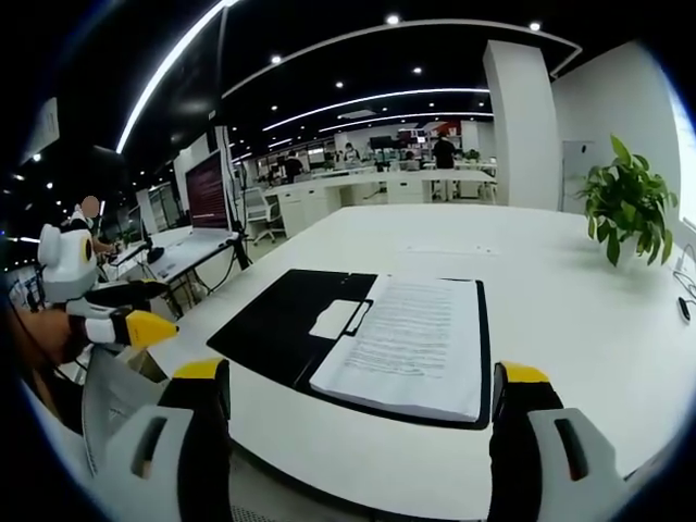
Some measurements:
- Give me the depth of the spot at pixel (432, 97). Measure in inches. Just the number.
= 184.5
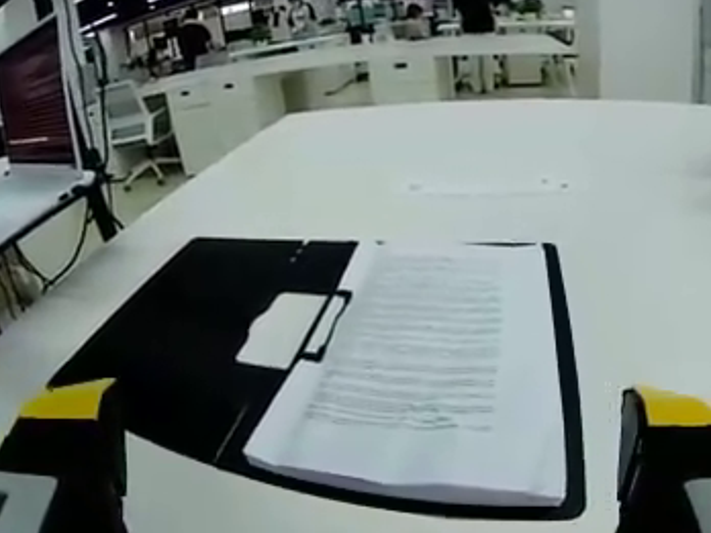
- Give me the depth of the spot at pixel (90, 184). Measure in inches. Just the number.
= 20.9
